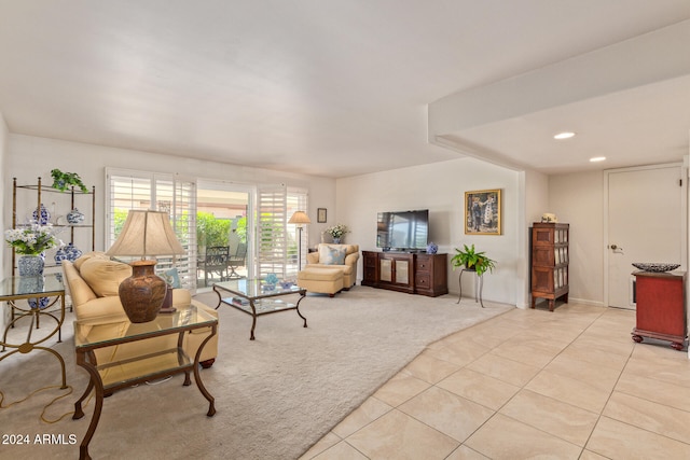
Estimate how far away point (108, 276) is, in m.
2.484
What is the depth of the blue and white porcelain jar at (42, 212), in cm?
402.3
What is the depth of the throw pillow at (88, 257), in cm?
305.2
